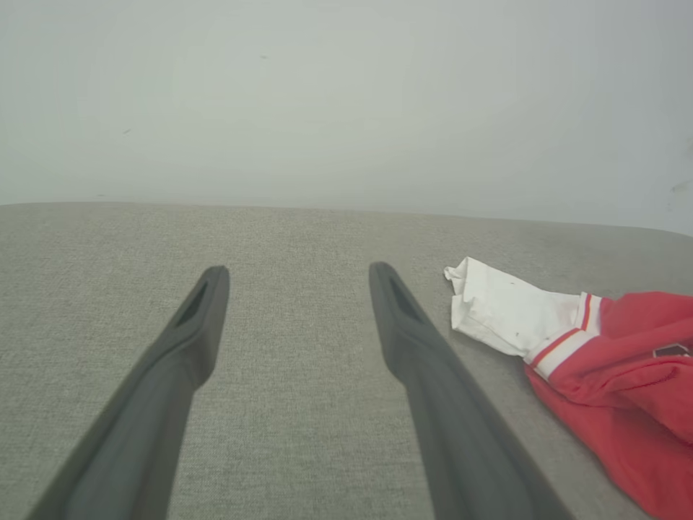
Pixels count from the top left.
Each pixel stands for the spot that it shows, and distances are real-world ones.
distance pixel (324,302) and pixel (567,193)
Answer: 62.9 cm
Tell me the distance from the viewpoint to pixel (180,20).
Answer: 44.2 cm
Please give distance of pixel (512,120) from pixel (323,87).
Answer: 32.4 cm
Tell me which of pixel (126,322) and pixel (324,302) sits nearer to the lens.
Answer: pixel (126,322)
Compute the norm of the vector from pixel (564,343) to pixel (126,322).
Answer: 30.2 cm
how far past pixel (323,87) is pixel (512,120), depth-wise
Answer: 8.4 cm
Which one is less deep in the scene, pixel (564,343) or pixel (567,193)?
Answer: pixel (564,343)
